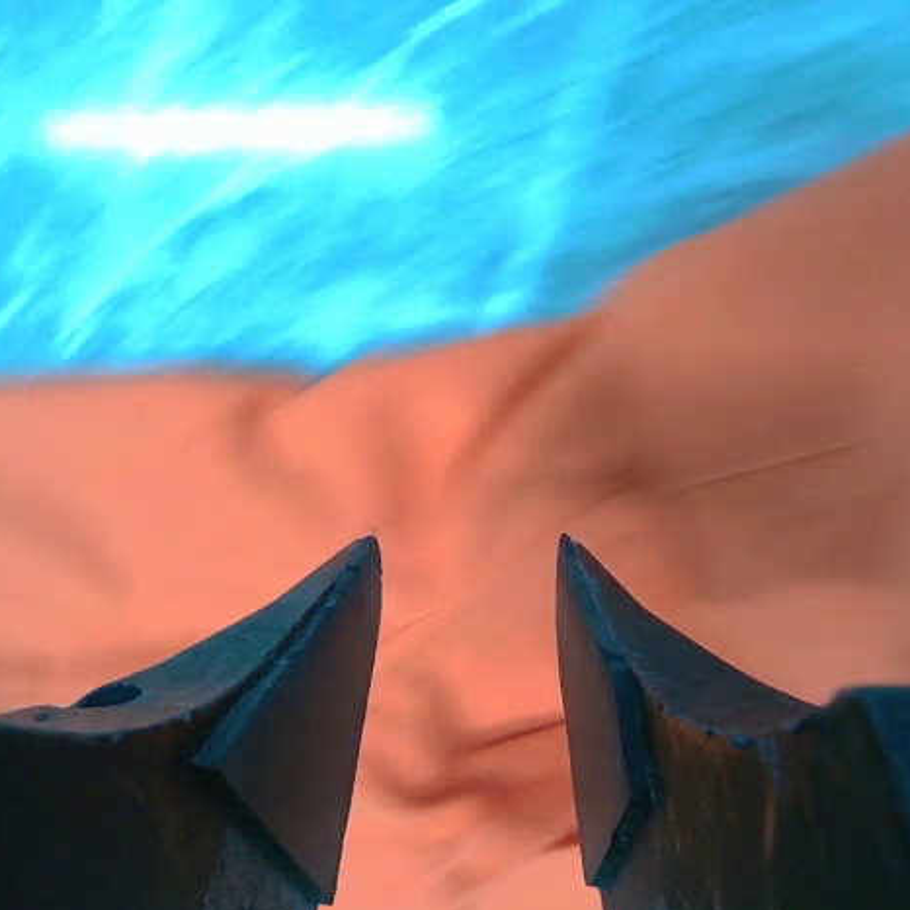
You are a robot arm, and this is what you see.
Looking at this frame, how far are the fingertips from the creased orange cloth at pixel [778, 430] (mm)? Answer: 100 millimeters.
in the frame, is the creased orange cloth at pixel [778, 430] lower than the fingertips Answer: No.
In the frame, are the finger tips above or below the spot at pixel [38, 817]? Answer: Above.
